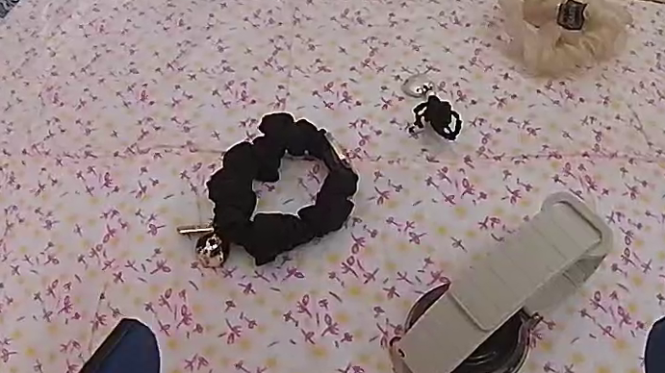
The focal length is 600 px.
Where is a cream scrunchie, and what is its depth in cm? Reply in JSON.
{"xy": [550, 50], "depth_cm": 31.1}
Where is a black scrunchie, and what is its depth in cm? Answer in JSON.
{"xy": [251, 163], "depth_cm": 24.7}
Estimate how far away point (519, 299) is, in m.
0.18
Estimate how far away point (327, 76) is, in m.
0.30
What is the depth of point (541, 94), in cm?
29.7
